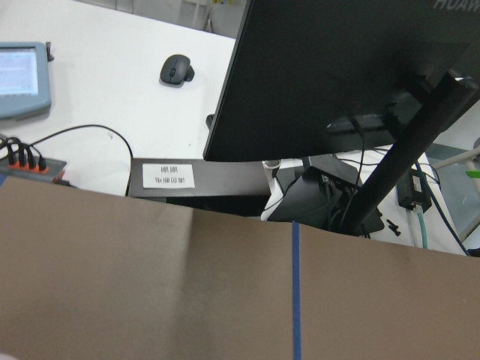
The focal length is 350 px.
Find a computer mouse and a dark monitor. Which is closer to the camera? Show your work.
Computer mouse: pixel (177, 70), depth: about 80.5 cm
Dark monitor: pixel (317, 65), depth: about 39.9 cm
Depths: 39.9 < 80.5
Closer to the camera: dark monitor
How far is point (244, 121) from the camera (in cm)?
44.7
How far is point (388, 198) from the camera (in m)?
0.734
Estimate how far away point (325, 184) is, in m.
0.646
